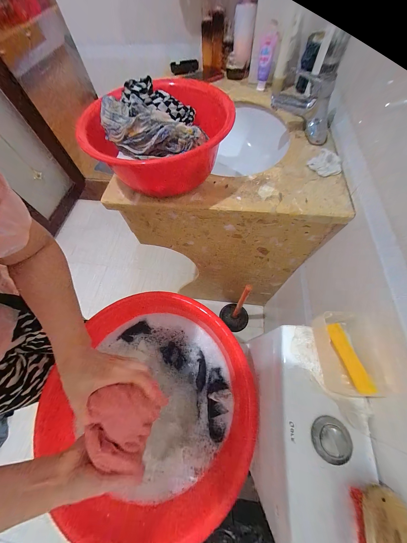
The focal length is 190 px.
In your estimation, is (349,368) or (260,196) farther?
(260,196)

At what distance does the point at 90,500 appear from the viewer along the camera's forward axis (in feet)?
1.375

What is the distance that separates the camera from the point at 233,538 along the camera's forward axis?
41.4 cm

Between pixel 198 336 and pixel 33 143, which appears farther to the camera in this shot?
pixel 33 143

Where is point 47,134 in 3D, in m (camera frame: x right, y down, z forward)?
(-1.085, -0.952, 1.298)

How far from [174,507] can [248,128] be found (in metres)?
1.051

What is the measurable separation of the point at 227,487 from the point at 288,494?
161 mm

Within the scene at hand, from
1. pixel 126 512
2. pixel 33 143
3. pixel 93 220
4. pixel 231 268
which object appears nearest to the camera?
pixel 126 512

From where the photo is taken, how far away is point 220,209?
1.402ft

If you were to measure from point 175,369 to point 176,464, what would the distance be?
207 millimetres

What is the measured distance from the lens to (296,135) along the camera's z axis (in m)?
0.533

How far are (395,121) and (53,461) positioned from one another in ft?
3.085

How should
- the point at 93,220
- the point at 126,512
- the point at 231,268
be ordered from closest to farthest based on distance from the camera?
the point at 126,512
the point at 231,268
the point at 93,220

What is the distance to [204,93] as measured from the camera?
45.1cm

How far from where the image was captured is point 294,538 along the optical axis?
27.9 centimetres

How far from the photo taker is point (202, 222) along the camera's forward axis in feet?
1.664

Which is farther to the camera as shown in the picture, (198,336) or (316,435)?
(198,336)

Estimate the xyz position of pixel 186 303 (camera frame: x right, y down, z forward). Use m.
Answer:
(-0.050, 0.097, 0.562)

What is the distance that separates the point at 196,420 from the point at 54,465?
12.95 inches

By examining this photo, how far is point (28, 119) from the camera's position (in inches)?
47.12

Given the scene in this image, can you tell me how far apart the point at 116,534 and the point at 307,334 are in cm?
55.3

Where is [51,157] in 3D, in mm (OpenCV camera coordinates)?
(-1128, -841, 1386)

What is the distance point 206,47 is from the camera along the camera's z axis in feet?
2.471
